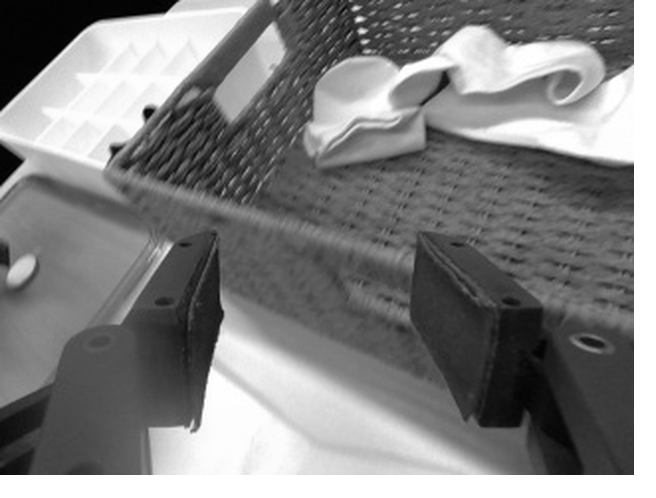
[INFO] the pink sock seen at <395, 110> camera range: 11.7 inches.
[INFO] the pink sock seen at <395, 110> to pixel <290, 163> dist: 3.8 inches.
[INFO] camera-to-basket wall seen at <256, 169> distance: 13.0 inches.
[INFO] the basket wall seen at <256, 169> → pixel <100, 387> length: 11.2 inches.
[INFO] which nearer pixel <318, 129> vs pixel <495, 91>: Pixel <495, 91>.
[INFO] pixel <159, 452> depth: 10.0 inches.
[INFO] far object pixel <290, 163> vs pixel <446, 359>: Pixel <290, 163>.
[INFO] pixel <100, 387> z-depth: 2.2 inches.
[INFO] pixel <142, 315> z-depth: 2.7 inches.
